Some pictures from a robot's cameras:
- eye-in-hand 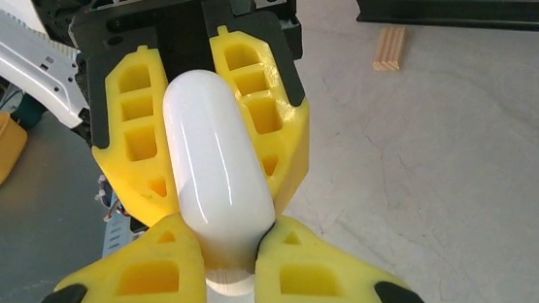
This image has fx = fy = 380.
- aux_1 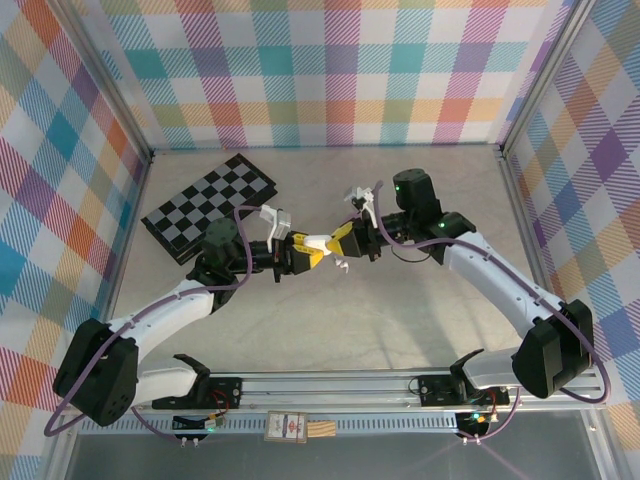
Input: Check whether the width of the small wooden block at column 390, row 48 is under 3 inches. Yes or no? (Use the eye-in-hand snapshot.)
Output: Yes.
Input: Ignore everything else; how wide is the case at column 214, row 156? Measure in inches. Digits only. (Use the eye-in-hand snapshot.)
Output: 0.8
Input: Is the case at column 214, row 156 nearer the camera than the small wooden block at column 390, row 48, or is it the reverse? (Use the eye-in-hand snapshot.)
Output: case
